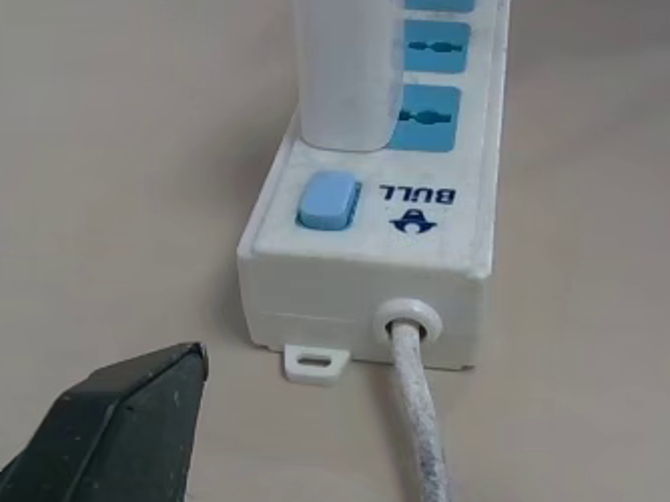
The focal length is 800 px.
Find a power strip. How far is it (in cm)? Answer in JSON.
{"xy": [358, 241], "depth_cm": 17.4}
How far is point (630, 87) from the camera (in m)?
0.287
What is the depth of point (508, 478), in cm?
17.4
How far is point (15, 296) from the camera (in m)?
0.206
